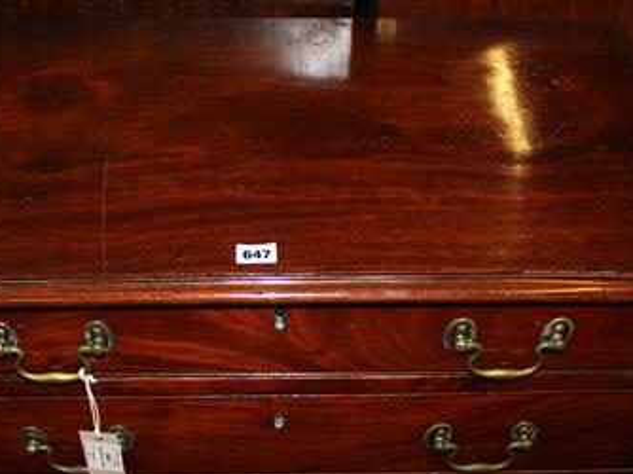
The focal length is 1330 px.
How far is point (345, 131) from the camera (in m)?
1.24
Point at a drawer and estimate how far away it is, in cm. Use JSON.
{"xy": [285, 338], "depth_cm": 115.8}
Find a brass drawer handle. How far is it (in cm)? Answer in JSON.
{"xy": [474, 349], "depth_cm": 115.1}
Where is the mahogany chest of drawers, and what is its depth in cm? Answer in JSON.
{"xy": [275, 325], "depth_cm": 114.5}
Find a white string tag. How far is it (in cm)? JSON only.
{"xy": [99, 442], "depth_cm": 123.4}
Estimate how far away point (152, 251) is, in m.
1.12
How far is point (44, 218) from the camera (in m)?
1.15
